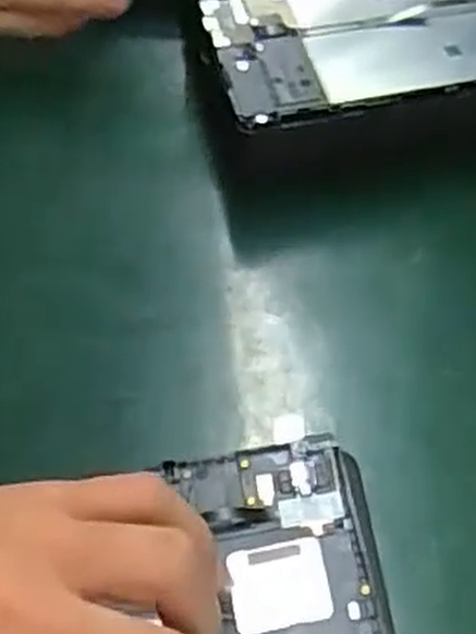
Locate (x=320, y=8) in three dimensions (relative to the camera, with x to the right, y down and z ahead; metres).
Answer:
(0.043, -0.161, 0.442)

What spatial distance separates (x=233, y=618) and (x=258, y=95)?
0.745 ft

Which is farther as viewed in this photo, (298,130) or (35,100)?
(35,100)

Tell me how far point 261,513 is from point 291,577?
0.024m

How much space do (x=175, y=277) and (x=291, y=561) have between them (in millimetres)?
148

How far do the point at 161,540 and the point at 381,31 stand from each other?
29.6 centimetres

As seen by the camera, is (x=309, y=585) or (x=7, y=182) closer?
(x=309, y=585)

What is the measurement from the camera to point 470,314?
0.389 meters

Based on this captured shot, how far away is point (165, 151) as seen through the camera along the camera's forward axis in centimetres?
46.1

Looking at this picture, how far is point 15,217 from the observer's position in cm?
43.5

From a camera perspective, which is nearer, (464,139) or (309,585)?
(309,585)

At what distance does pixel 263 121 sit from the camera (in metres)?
0.399

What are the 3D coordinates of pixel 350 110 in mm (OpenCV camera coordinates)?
(52, -97, 398)

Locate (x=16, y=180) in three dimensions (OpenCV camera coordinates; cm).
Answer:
(-11.3, -7.0, 45.2)

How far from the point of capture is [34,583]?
9.80 inches

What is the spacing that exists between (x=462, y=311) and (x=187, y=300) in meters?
0.125

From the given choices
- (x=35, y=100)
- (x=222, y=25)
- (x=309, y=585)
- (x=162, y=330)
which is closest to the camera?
(x=309, y=585)

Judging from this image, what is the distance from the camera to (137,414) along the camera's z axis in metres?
0.374

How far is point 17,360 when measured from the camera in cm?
38.7

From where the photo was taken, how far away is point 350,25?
0.437 metres

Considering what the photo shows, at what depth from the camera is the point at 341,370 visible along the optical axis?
38.4cm

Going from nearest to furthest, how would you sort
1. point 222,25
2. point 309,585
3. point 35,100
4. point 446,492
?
point 309,585 < point 446,492 < point 222,25 < point 35,100
